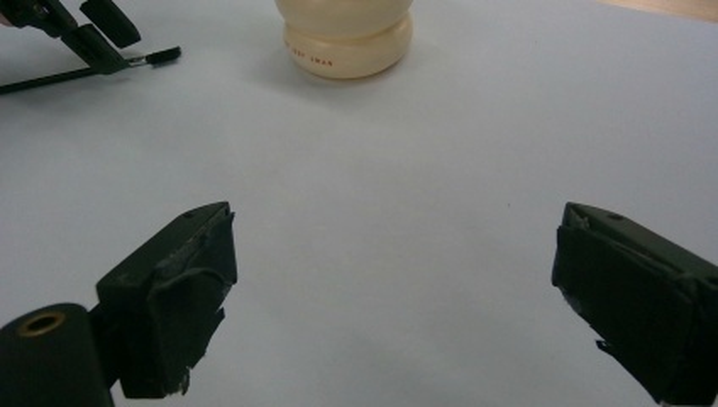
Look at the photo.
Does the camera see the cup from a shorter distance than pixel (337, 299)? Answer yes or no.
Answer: no
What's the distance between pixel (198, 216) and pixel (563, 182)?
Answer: Estimated: 204 mm.
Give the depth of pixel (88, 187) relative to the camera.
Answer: Roughly 237 mm.
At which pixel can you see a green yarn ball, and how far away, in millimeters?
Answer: This image doesn't seem to have a green yarn ball in it.
